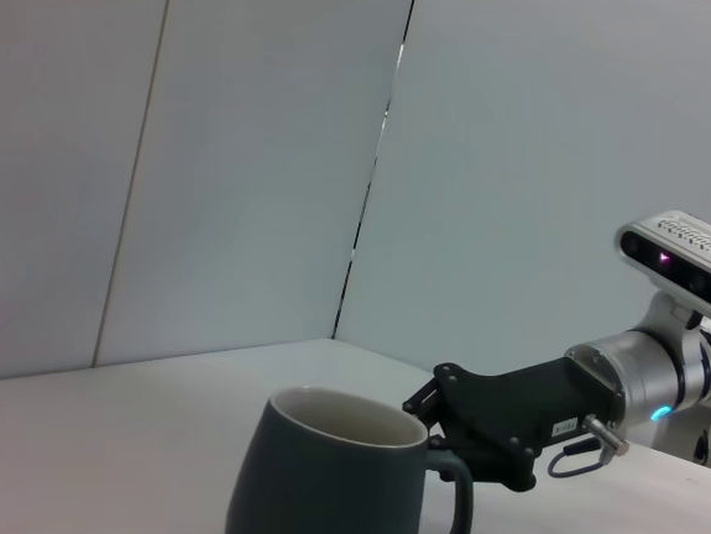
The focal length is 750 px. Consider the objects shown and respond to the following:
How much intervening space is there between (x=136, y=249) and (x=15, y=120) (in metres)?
0.156

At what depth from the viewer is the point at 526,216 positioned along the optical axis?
846 mm

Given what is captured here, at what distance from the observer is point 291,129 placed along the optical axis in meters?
0.755

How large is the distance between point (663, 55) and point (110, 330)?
601 millimetres

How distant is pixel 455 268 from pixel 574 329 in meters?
0.148

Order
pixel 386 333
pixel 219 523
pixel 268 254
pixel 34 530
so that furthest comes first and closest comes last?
pixel 386 333 → pixel 268 254 → pixel 219 523 → pixel 34 530

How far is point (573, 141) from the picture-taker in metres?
0.820

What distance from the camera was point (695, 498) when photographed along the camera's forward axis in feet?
2.157

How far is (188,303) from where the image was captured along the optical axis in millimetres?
703

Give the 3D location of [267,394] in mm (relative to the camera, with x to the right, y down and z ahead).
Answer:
(-78, 115, 672)

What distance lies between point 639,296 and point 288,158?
0.389 meters

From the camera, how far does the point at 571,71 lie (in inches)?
32.24

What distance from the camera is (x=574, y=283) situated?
82.4 centimetres

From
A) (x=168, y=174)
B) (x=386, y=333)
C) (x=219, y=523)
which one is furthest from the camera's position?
(x=386, y=333)

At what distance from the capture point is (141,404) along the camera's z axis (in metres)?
0.573

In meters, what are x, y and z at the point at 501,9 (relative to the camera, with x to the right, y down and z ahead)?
(0.163, -0.289, 0.852)

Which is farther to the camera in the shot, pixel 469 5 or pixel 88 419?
pixel 469 5

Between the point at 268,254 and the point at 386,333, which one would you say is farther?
the point at 386,333

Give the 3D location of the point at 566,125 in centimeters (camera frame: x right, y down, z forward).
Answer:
(22.7, -15.3, 82.3)

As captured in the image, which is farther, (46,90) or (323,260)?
(323,260)

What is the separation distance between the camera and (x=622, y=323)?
2.635 feet

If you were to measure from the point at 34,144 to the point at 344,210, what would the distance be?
421 mm

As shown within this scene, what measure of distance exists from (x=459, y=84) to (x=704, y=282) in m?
0.504
